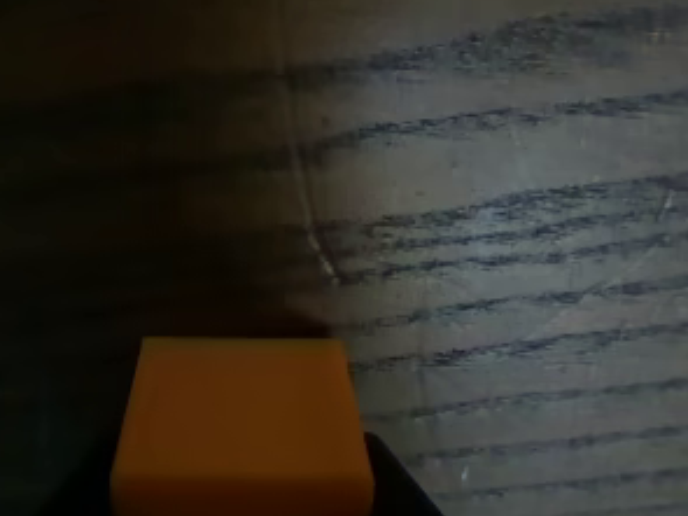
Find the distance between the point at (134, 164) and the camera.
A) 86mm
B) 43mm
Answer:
A
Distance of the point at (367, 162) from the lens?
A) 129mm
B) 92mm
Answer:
B
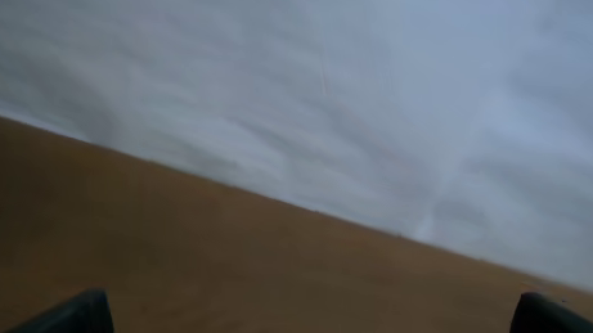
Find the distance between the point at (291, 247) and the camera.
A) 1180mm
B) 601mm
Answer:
B
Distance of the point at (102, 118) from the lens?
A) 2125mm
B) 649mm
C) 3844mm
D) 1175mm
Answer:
B
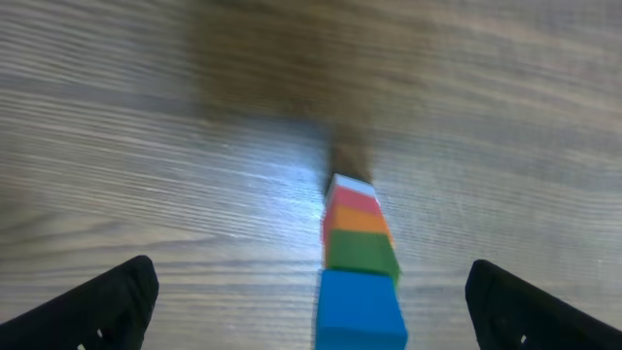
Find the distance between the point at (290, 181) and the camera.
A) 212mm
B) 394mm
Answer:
A
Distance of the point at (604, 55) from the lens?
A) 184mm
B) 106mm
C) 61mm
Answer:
A
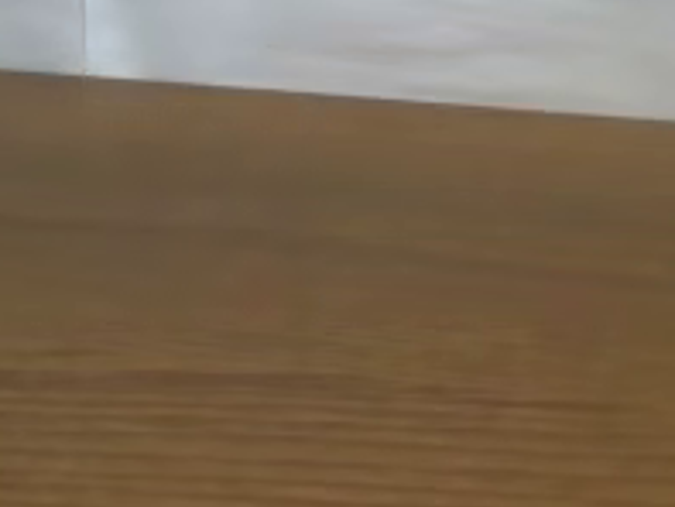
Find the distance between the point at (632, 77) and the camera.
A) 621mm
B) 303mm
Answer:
A
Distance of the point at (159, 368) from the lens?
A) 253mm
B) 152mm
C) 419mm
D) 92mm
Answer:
C
